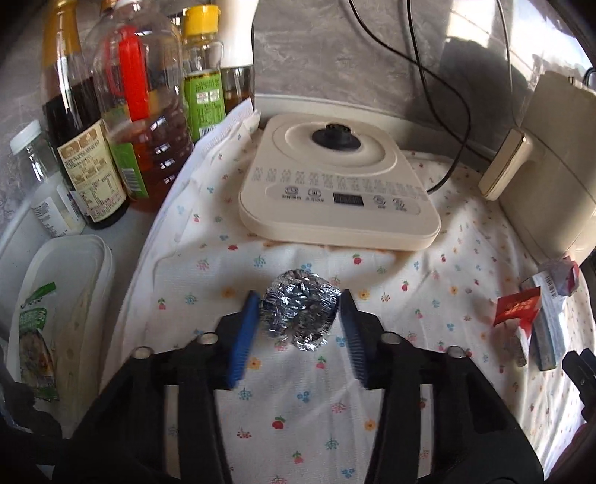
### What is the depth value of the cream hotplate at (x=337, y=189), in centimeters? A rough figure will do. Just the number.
18

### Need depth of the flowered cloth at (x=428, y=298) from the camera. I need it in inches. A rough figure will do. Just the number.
6

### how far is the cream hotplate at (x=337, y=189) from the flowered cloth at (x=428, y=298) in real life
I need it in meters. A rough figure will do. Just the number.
0.11

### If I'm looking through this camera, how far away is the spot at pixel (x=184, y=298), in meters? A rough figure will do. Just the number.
0.13

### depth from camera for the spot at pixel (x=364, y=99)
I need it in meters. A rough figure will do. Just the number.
0.29

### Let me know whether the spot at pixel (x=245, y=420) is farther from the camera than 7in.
Nope.

